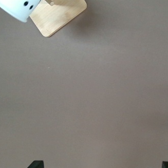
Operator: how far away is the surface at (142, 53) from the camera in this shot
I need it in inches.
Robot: 22.7 in
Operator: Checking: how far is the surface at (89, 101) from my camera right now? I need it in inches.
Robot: 24.9 in
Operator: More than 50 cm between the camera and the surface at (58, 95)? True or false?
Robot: true
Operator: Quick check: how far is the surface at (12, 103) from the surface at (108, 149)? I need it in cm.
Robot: 35.1 cm
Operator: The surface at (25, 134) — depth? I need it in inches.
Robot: 27.5 in
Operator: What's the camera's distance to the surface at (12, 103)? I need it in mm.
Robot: 696 mm
